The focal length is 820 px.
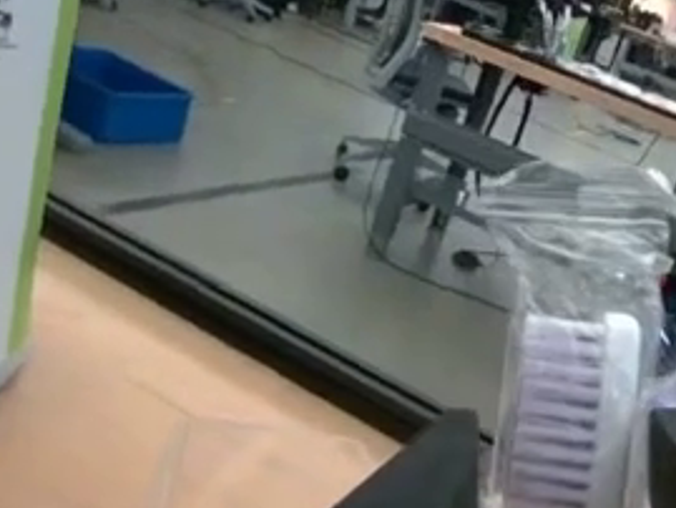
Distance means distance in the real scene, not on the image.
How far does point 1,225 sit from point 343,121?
4.143 meters

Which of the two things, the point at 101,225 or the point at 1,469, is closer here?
the point at 1,469

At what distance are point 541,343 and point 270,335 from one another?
32.5cm

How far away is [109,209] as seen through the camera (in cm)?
262.2

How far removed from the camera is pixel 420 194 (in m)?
2.933

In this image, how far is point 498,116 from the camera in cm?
311.2

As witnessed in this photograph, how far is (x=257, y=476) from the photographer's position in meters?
0.345

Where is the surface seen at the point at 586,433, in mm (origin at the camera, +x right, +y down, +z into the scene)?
(34, 25, 106)

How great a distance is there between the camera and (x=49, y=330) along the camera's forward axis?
0.408m

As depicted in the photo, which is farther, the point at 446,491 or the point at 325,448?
the point at 325,448

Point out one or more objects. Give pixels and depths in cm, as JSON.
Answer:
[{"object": "wrapped toothbrush", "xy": [571, 411], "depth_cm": 10.7}]

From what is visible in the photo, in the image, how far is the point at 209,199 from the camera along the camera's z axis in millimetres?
2913

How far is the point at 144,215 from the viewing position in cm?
265.5

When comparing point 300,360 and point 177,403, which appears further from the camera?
point 300,360

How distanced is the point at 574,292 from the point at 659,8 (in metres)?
4.968

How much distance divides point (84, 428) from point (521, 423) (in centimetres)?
27.4

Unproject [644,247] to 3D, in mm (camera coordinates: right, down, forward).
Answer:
(45, -1, 114)

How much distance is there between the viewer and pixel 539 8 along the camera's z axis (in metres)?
2.688
